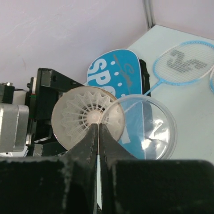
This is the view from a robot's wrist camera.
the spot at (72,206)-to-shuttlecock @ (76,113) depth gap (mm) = 123
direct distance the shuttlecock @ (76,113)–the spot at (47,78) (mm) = 66
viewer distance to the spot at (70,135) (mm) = 158
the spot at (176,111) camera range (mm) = 563
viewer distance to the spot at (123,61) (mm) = 763
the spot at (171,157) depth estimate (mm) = 488
